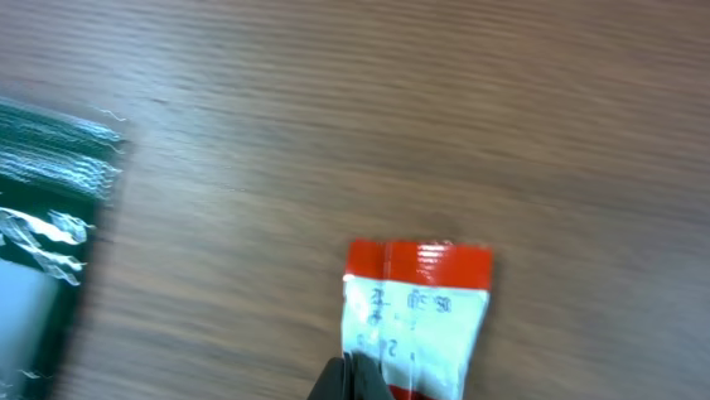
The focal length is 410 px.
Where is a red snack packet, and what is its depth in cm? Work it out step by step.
Position in the image: (415, 283)
Endpoints: (341, 340), (472, 351)
Apparent span = √((472 - 341)² + (351 - 340)²) = 131 px
True span ≈ 3.0 cm
Depth = focal length × true span / apparent span = 410 × 3.0 / 131 = 9.4 cm
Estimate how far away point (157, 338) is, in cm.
10.5
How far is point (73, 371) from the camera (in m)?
0.108
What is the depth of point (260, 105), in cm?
10.0
